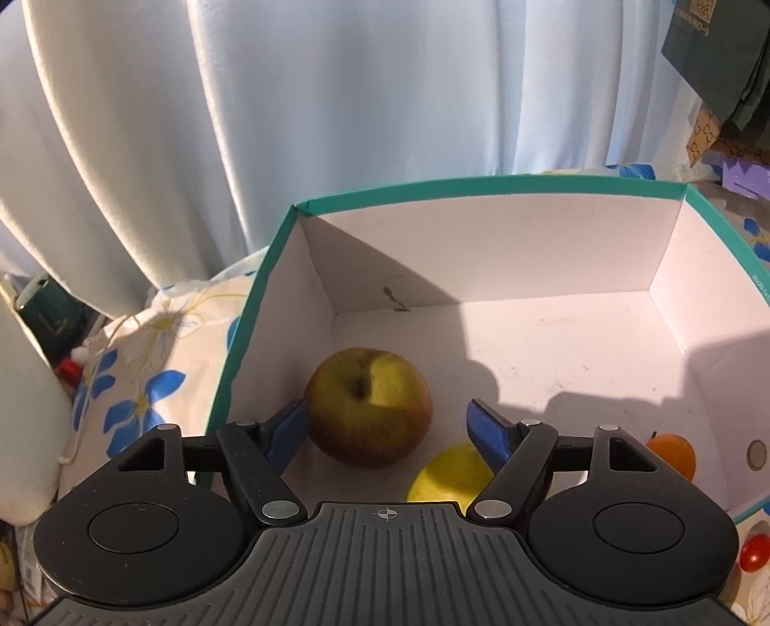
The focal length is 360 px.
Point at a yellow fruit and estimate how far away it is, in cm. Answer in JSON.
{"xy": [370, 405], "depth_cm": 17.0}
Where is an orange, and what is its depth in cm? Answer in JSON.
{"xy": [672, 449], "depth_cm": 13.4}
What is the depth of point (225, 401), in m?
0.13
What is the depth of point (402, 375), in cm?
18.2
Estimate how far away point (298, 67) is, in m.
0.26
